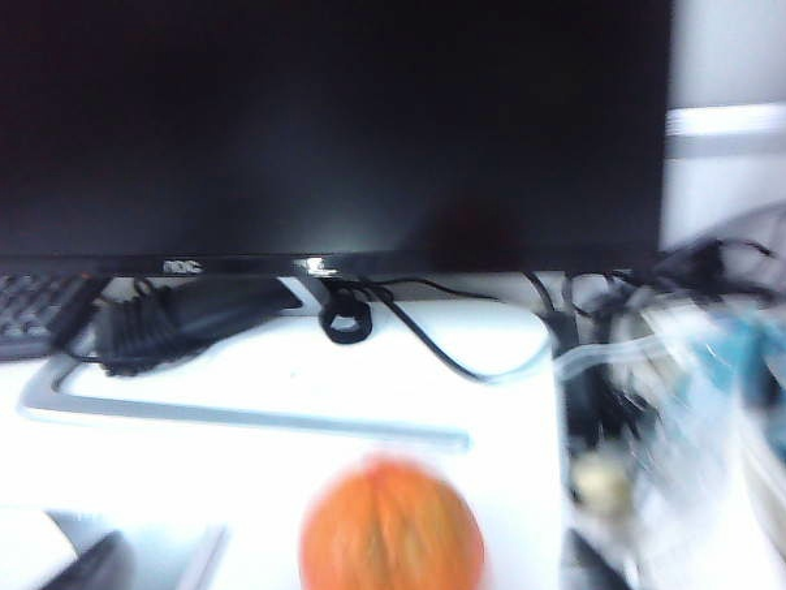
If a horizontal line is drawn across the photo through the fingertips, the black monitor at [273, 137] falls above it.
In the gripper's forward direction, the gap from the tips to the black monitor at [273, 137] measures 25.0 centimeters.
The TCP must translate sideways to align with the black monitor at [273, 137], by 6.4 centimeters to the left.
